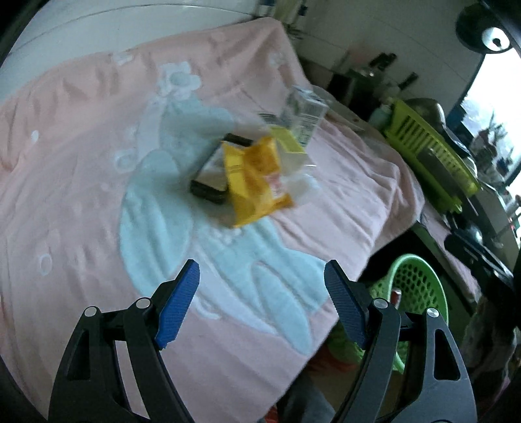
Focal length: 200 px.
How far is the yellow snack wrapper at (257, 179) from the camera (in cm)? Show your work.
True span ≈ 5.9 cm
Edge pixels: (228, 185), (280, 176)
Span in pixels = sqrt((280 - 228)^2 + (185 - 176)^2) = 53 px
Depth = focal length * true span / span in pixels = 200 * 5.9 / 53 = 22.3 cm
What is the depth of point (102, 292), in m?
0.130
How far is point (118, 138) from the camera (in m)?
0.245
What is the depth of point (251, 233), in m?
0.222
